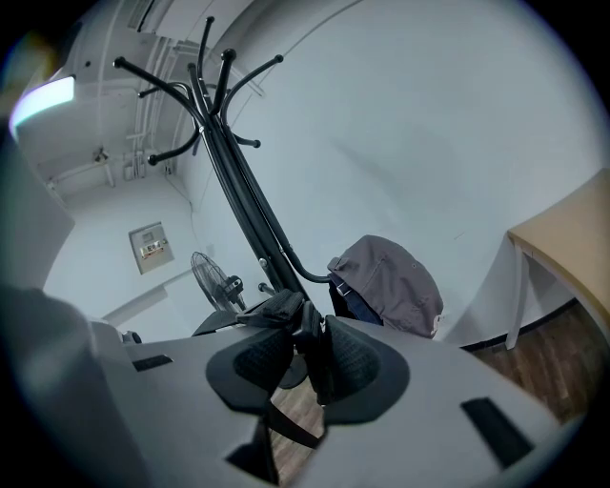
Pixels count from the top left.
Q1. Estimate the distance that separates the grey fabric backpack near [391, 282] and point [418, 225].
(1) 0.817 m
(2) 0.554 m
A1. 2

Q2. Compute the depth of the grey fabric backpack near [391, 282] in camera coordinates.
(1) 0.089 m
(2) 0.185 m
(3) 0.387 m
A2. 2

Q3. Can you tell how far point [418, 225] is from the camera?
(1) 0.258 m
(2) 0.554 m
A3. 2

